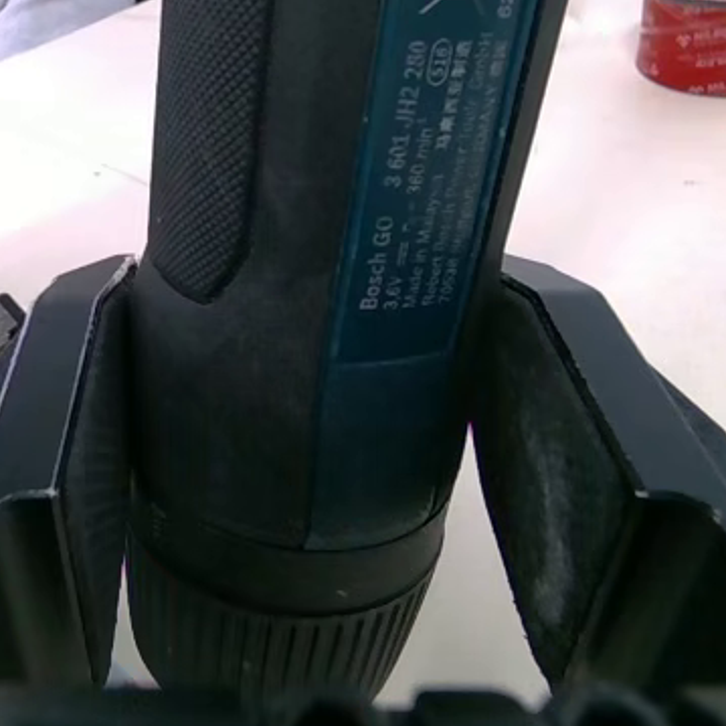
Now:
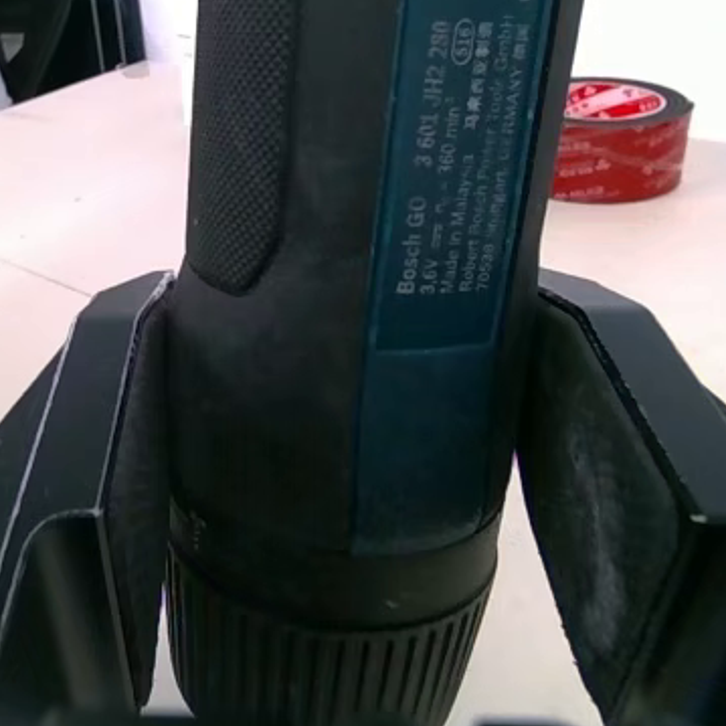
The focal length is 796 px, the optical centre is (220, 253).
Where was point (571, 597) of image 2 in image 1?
on the gripper
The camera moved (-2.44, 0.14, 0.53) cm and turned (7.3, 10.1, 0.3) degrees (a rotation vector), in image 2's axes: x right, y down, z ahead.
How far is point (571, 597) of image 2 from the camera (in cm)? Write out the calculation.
Match in image 1: it moves with the camera, so can't triangulate
Estimated depth ≈ 7.1 cm
